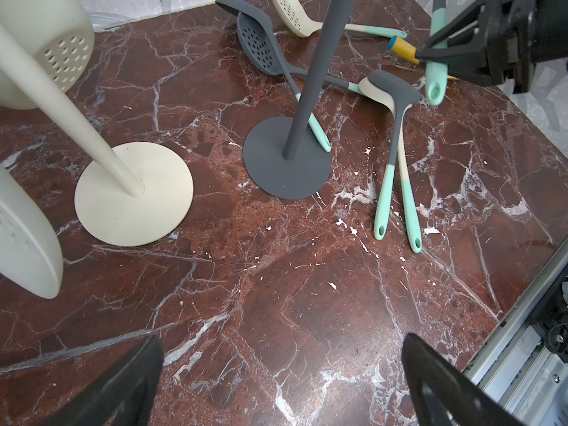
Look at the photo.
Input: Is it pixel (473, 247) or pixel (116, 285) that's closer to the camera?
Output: pixel (116, 285)
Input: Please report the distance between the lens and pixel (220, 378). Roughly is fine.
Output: 267 millimeters
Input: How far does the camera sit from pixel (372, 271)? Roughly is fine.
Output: 341 millimeters
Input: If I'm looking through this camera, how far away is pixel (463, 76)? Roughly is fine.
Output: 260 millimeters
